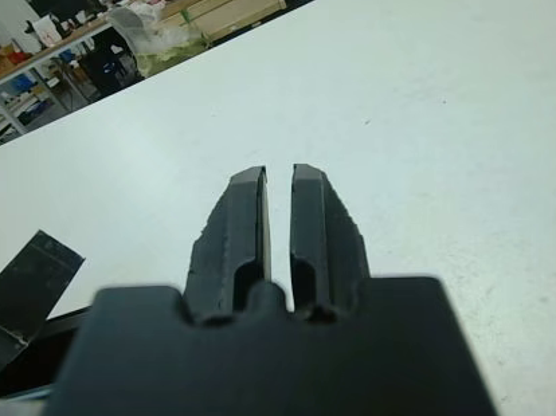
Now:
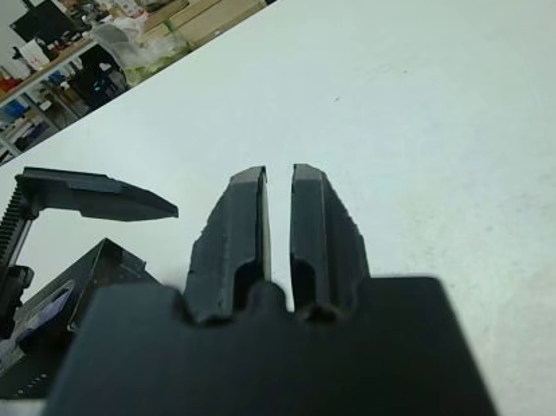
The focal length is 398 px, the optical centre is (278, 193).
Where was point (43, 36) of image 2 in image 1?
[58, 13]
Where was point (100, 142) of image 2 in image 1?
[108, 133]
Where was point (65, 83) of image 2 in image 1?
[74, 62]
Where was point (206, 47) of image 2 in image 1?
[226, 46]
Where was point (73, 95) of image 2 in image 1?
[81, 75]
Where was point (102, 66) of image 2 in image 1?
[114, 49]
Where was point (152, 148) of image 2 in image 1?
[163, 147]
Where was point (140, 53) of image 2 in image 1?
[153, 40]
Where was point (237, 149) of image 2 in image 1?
[255, 162]
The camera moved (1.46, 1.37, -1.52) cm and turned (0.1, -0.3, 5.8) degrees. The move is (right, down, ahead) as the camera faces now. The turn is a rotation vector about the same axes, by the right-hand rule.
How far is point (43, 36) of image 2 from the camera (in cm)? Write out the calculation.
Match in image 1: (58, 13)
Lens distortion: small
Without the rotation = (58, 13) rotated by (-0.1, 0.3, -5.8) degrees = (44, 37)
Disparity in x = 44 - 43 = 1 px, too small to triangulate
Estimated depth ≈ 339.1 cm
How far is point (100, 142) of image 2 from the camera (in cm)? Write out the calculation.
Match in image 1: (108, 133)
Lens distortion: small
Without the rotation = (108, 133) rotated by (-0.1, 0.3, -5.8) degrees = (105, 151)
Disparity in y = 151 - 142 = 9 px, too small to triangulate
Estimated depth ≈ 54.2 cm
